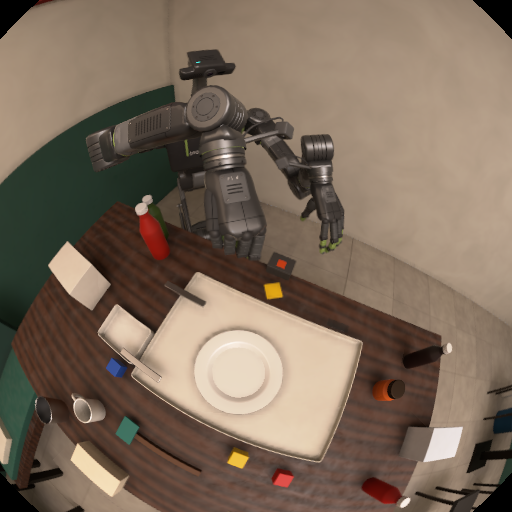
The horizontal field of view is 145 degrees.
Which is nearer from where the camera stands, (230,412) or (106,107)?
(230,412)

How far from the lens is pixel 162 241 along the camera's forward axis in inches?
23.56

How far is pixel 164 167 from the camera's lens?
1753mm

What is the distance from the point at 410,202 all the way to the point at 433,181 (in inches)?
10.92

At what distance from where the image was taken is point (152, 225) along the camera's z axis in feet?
1.752

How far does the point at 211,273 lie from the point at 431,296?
2.138m

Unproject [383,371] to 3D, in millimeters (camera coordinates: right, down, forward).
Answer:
(400, 363, 473)

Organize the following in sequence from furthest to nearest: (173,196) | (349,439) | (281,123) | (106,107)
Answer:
(173,196) → (106,107) → (349,439) → (281,123)

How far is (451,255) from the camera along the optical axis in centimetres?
132.1

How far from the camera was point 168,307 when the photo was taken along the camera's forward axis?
1.829 feet

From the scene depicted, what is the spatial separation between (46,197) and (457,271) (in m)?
3.575

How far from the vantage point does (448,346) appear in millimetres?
332

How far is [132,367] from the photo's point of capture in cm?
43.7

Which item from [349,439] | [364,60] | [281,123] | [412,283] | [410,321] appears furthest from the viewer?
[412,283]

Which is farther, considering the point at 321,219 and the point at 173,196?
the point at 173,196

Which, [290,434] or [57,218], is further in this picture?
[57,218]

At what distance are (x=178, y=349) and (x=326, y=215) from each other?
51.4 centimetres

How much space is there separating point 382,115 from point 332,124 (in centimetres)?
37.0

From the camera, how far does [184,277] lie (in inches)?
24.44

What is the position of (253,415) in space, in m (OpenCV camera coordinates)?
(-0.006, 0.406, 0.402)

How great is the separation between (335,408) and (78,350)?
802 mm

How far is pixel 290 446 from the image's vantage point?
1.151 ft

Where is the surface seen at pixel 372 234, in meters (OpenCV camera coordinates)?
(1.096, -0.202, 1.676)
